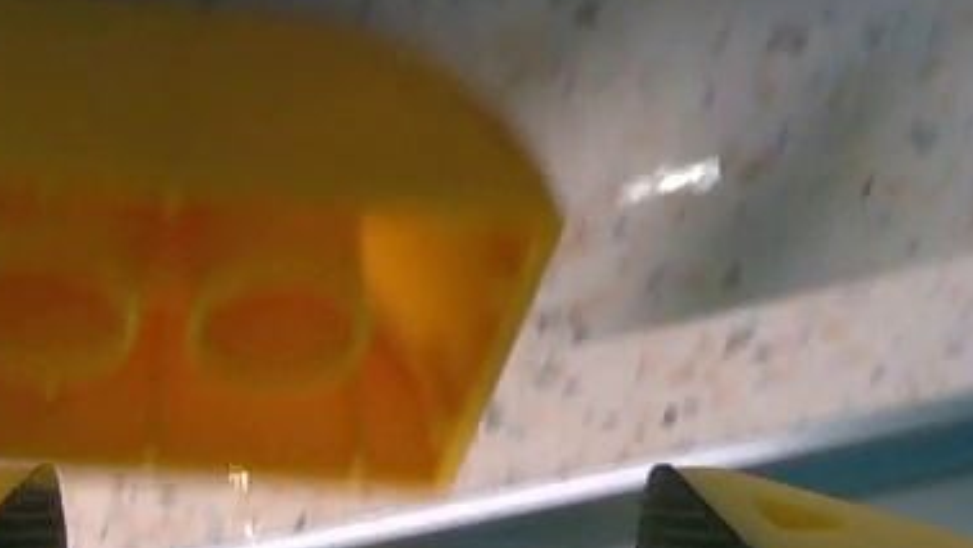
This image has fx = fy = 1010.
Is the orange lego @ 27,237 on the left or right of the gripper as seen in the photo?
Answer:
left
